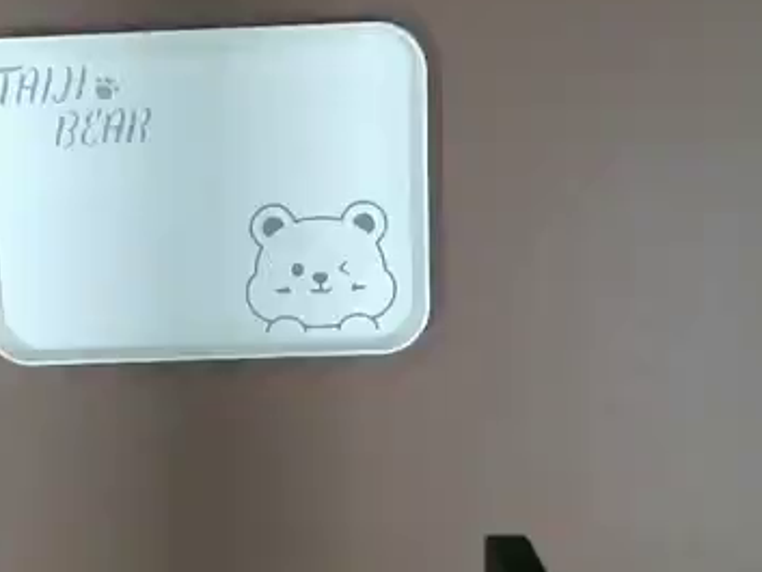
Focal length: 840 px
How far apart sideways are the gripper tips and the tray located at (191, 193), and in what direction?
[A] right: 6 cm [B] left: 6 cm
B

Per the end effector's camera, does it need to go up or down to point at the tray located at (191, 193)?
[A] down [B] up
B

How far ahead of your fingertips is the tray located at (191, 193), counting only the way the gripper faces?
[A] 11 cm [B] 42 cm [C] 21 cm
B

